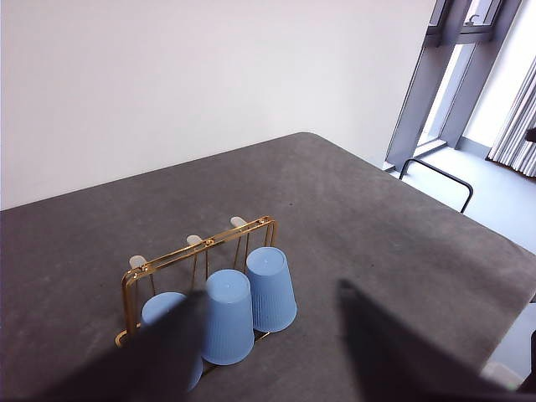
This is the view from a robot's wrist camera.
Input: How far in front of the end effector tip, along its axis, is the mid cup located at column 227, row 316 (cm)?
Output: Ignoring sideways offset, the mid cup located at column 227, row 316 is ahead of the fingertips along the approach axis by 28.4 cm.
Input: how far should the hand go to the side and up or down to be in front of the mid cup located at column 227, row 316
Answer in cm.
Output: To center the mid cup located at column 227, row 316 on the tool axis, the gripper moves 5.9 cm to the left and 22.6 cm down.
